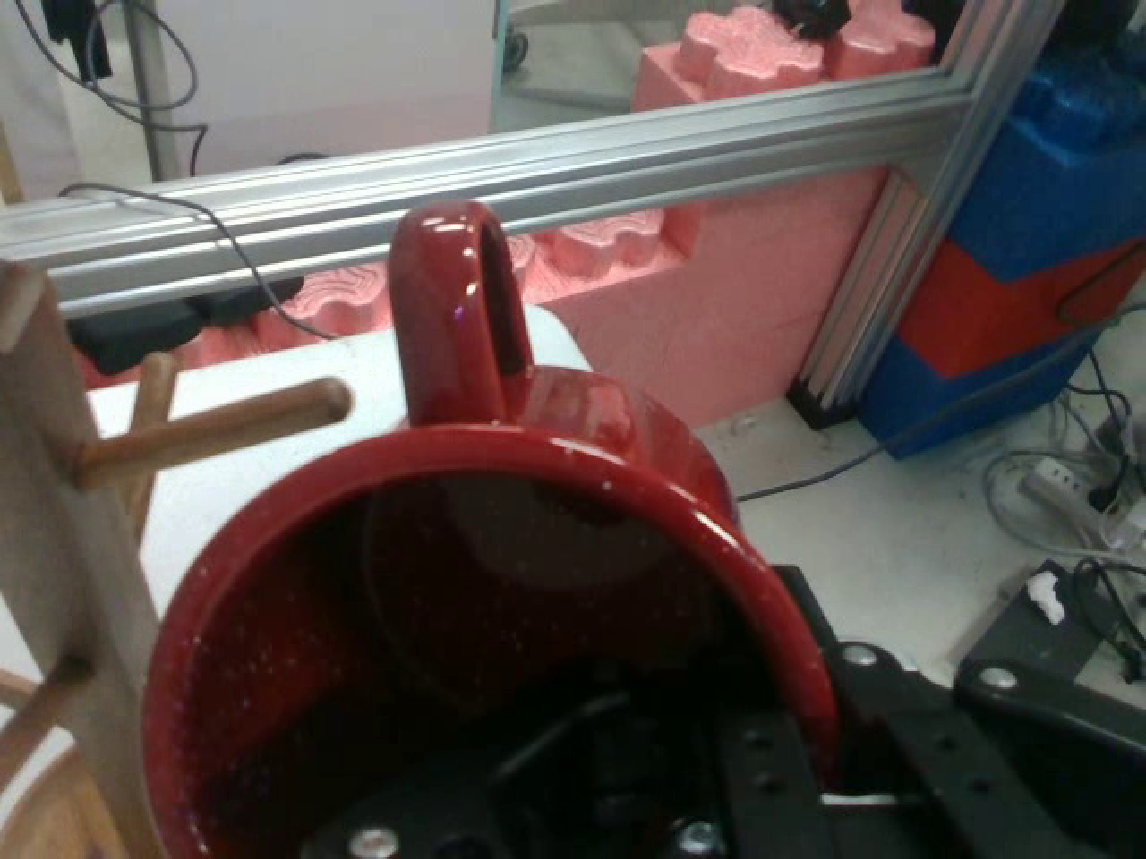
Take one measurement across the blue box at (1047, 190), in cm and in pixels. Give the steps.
Real size ≈ 22.1 cm
Endpoints: (1047, 58), (1047, 267)
Apparent size = 267 - 58 = 209 px
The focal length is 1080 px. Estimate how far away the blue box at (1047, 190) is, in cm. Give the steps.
Depth = focal length · real size / apparent size = 1080 · 22.1 / 209 = 114.2 cm
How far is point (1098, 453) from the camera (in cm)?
147.1
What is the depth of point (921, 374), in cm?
134.7
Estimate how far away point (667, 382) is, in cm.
130.3
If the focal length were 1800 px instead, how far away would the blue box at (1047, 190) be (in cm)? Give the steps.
Depth = focal length · real size / apparent size = 1800 · 22.1 / 209 = 190.3 cm
